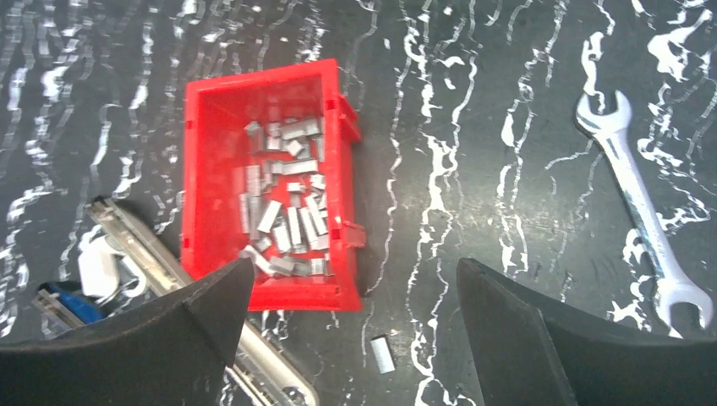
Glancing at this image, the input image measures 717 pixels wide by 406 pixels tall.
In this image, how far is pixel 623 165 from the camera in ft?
0.90

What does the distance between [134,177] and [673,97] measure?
0.48 m

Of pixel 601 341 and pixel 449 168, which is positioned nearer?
pixel 601 341

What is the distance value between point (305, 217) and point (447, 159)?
129mm

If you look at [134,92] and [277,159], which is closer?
[277,159]

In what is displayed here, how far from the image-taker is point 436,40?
321 mm

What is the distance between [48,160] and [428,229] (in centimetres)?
42.4

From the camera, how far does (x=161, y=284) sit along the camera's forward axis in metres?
0.33

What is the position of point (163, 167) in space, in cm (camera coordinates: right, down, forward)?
(-19.8, -3.9, 37.0)

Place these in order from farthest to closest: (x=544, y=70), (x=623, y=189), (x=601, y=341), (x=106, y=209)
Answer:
(x=106, y=209)
(x=544, y=70)
(x=623, y=189)
(x=601, y=341)

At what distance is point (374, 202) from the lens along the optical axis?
1.038ft

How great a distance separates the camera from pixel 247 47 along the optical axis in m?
0.36

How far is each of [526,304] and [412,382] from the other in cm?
23.7

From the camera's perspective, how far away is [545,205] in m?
0.29

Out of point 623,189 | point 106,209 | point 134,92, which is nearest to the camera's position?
point 623,189

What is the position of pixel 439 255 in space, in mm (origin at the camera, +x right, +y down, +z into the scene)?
(65, 39, 299)

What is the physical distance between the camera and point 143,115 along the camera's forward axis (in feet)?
1.26

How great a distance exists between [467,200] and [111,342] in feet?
0.88

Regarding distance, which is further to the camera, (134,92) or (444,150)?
(134,92)

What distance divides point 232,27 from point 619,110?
35.7cm

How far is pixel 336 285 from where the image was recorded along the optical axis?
0.27m

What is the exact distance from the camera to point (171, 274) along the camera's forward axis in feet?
1.09

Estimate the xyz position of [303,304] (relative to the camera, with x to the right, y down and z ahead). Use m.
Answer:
(-0.043, 0.076, 0.284)
